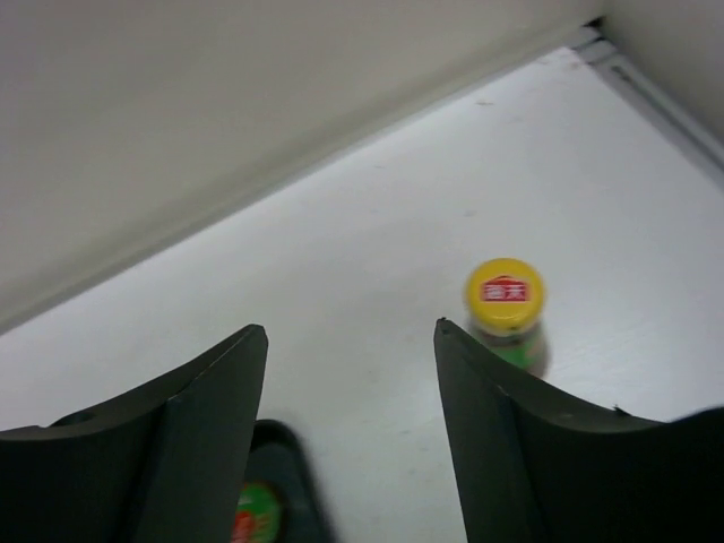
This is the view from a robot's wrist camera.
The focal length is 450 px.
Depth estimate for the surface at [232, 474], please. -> 0.113 m
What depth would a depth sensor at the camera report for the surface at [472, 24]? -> 0.443 m
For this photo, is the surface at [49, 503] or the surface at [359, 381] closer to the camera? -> the surface at [49, 503]
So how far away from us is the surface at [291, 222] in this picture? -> 0.486 m
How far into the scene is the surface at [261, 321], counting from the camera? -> 0.441 m
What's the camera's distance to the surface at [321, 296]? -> 0.434 m
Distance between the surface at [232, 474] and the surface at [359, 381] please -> 0.279 m
